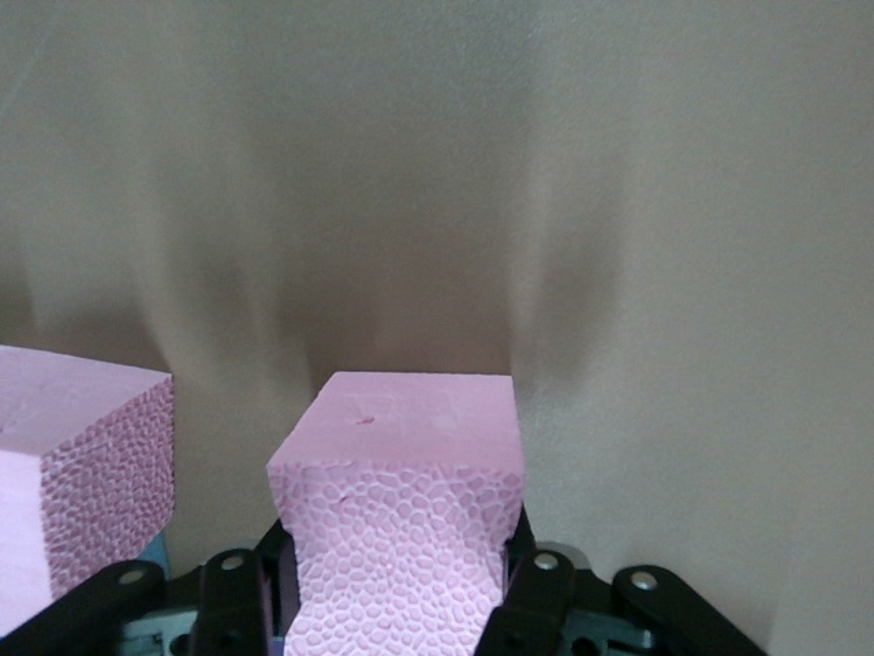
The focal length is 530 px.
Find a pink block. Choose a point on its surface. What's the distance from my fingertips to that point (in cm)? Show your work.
Where the fingertips would meet: pixel (408, 534), depth ≈ 16.4 cm
Pink block: pixel (396, 477), depth ≈ 12.1 cm
Forward = object depth - fingertip depth = 12.1 - 16.4 = -4.3 cm
Right of the fingertips ≈ 0.0 cm
Down from the fingertips ≈ -2.9 cm
Distance = √(forward² + right² + down²) = √((-4.3)² + 0.0² + (-2.9)²) = 5.2 cm
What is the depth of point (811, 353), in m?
0.169
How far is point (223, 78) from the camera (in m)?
0.157
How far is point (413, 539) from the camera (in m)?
0.127
